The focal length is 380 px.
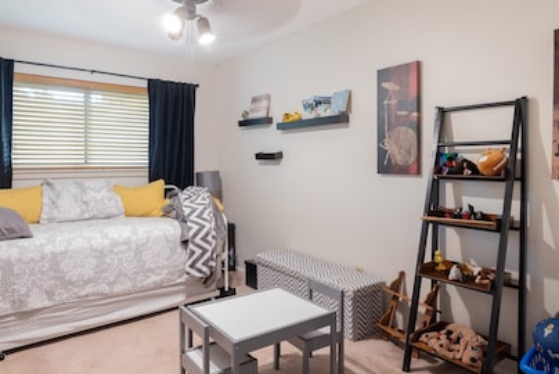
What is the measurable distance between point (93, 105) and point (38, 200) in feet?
3.70

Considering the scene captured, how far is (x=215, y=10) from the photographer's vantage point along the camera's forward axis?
280 centimetres

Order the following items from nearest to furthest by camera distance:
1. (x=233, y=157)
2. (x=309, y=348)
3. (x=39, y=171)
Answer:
(x=309, y=348), (x=39, y=171), (x=233, y=157)

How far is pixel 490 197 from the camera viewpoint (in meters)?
2.34

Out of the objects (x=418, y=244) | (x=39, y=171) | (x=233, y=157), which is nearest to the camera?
(x=418, y=244)

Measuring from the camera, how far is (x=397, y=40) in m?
2.69

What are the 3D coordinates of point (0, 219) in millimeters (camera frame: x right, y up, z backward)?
(-1947, -228, -2425)

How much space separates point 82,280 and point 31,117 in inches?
70.4

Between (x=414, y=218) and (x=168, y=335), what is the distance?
1.90 m

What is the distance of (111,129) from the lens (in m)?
3.79

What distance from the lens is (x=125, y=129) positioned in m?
3.88

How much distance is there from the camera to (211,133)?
178 inches

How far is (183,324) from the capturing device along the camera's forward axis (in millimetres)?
1989

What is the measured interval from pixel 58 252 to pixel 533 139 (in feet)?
9.74

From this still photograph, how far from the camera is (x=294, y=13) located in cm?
297

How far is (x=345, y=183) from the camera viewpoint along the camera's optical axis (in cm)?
310

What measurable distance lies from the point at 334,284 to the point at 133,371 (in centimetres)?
140

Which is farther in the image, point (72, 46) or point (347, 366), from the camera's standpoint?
point (72, 46)

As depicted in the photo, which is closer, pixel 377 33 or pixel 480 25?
pixel 480 25

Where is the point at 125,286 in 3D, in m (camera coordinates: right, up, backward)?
(-1.18, -0.75, -2.77)

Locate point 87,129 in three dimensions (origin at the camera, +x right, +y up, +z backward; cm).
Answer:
(-198, 59, -365)

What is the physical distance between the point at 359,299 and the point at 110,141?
2859 mm
